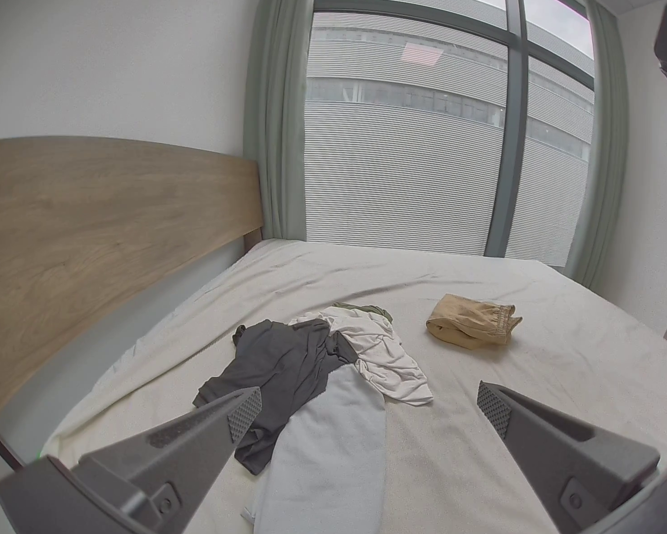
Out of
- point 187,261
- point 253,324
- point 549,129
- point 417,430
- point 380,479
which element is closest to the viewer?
point 380,479

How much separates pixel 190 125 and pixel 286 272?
27.79 inches

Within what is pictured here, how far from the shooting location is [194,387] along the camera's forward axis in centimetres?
38.6

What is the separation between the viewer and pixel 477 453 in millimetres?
264

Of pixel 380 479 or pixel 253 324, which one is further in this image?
pixel 253 324

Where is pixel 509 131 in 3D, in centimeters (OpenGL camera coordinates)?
(116.1, 94.0, -117.8)

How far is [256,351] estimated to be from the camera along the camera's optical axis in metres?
0.460

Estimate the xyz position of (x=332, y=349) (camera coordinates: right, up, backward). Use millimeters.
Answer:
(-4, -176, -486)

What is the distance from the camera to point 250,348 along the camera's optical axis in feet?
1.541

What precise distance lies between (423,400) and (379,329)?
193 mm

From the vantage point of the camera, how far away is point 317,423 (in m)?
0.324

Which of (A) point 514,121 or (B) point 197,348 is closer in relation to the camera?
(B) point 197,348

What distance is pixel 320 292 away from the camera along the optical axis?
790 millimetres

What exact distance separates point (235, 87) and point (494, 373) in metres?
1.621

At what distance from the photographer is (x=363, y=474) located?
249mm

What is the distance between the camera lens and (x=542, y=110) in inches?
40.34

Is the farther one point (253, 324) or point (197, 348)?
point (253, 324)

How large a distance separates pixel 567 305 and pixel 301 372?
110.5 cm

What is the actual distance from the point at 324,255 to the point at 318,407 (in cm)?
88.0

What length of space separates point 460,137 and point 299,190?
110.3 cm

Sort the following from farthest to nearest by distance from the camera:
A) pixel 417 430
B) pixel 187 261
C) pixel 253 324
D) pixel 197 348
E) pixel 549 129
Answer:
pixel 549 129, pixel 187 261, pixel 253 324, pixel 197 348, pixel 417 430

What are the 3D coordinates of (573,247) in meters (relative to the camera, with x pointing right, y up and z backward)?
(1.821, 0.163, -1.217)

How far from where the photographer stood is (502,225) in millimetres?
1329
